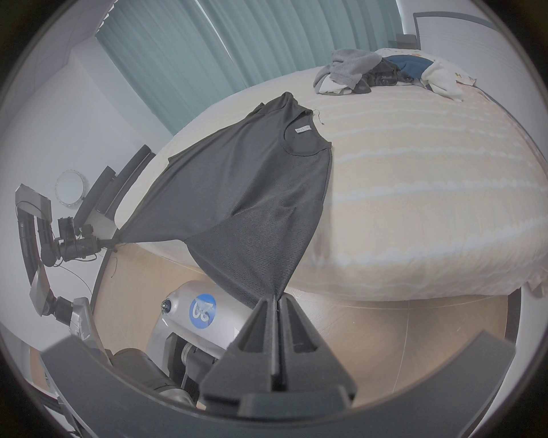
(1) distance from camera to the surface at (186,109)?
Solution: Around 1632 mm
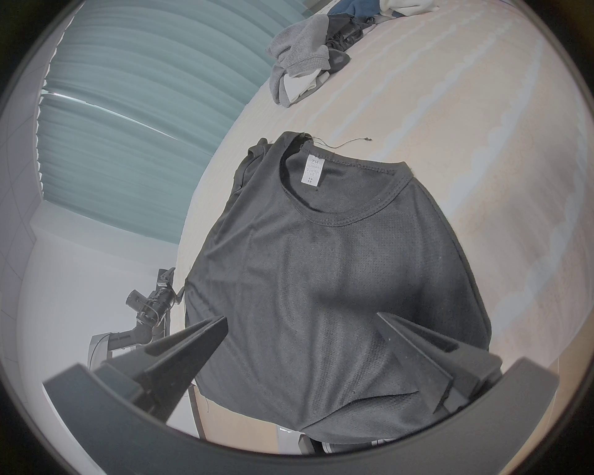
(2) distance from camera to the surface at (281,357)?
Solution: Around 144 mm
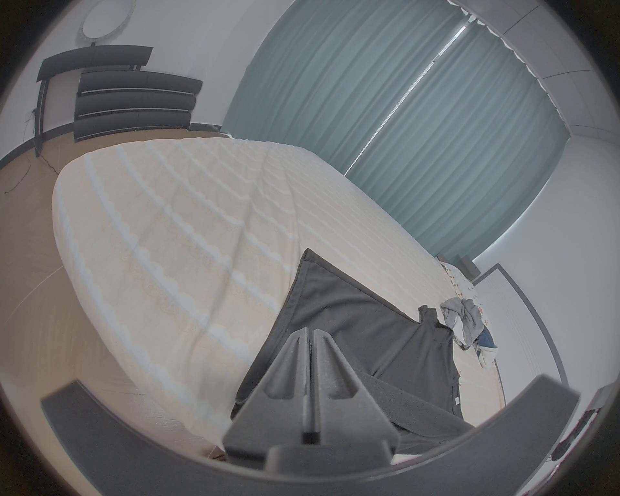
(3) distance from camera to the surface at (257,331)?
Solution: Around 189 mm
